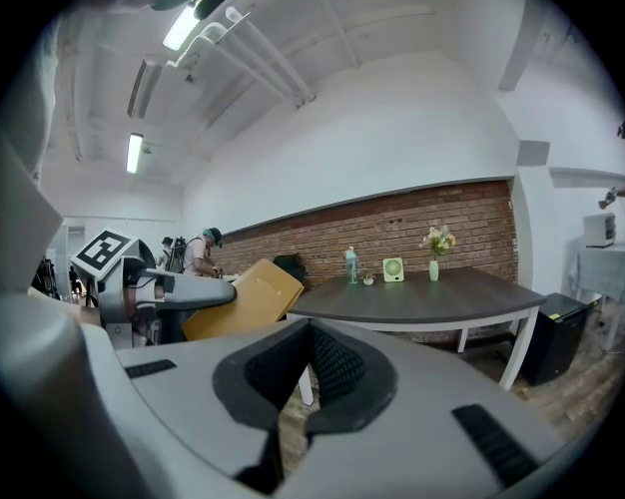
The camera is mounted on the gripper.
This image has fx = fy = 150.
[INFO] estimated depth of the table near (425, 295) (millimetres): 612
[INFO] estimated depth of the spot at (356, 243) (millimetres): 1343
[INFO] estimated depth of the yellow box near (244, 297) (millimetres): 169
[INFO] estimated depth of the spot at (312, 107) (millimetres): 1336
